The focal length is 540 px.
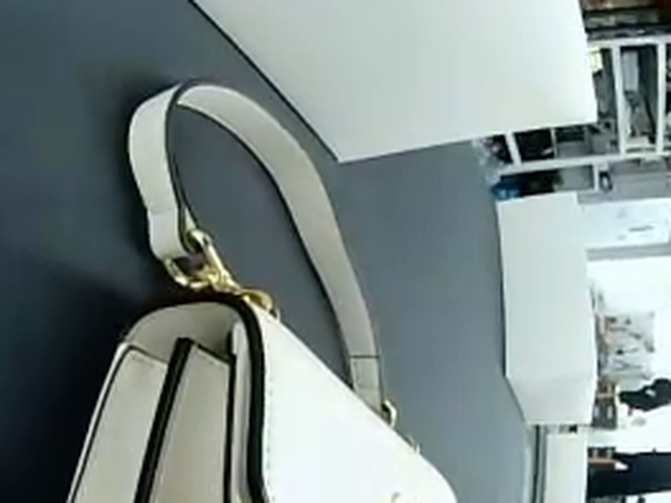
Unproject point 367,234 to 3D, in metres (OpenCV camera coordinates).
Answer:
(0.020, -0.011, 0.338)

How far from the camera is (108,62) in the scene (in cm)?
16.3

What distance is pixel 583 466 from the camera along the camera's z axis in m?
1.651

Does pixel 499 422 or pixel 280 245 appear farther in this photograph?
pixel 499 422

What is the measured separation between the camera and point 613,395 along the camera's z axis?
4826 millimetres

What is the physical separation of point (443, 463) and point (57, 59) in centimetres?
42.8

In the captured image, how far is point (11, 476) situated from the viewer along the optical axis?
10.7cm

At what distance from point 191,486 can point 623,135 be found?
4.298 m

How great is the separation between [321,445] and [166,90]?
0.137 metres

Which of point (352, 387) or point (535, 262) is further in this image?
point (535, 262)

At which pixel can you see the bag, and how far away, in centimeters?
(318, 491), 12.6 centimeters

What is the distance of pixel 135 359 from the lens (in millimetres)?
142

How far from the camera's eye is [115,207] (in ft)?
0.515

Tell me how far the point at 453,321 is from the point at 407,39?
1.139 feet

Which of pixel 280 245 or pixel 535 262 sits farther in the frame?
pixel 535 262

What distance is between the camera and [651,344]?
4.927 meters

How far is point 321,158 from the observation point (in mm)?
290

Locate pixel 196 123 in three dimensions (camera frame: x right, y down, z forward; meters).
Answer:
(-0.051, -0.051, 0.201)

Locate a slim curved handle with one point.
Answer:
(318, 224)
